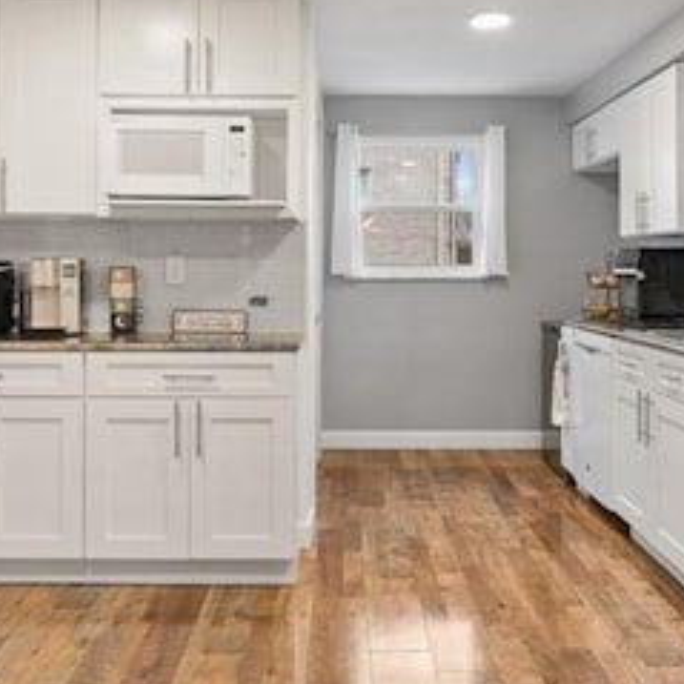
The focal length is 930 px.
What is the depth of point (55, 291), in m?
3.73
